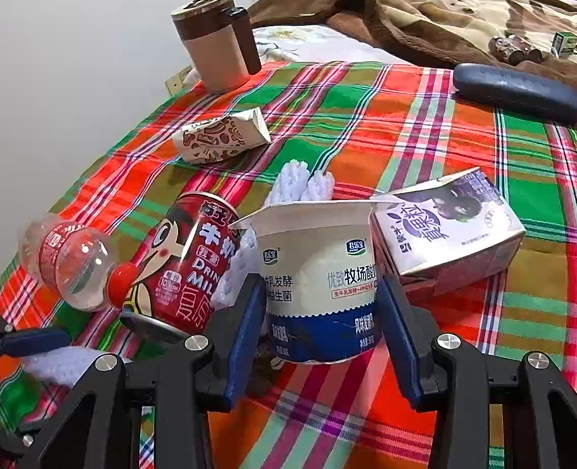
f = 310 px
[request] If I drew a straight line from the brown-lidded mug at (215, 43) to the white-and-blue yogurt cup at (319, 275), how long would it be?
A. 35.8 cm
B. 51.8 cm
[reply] A. 35.8 cm
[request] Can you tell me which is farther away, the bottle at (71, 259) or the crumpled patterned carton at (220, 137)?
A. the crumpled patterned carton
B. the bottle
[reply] A. the crumpled patterned carton
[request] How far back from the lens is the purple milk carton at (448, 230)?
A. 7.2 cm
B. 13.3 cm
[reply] B. 13.3 cm
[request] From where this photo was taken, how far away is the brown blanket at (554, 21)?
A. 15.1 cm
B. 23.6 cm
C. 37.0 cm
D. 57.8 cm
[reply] D. 57.8 cm
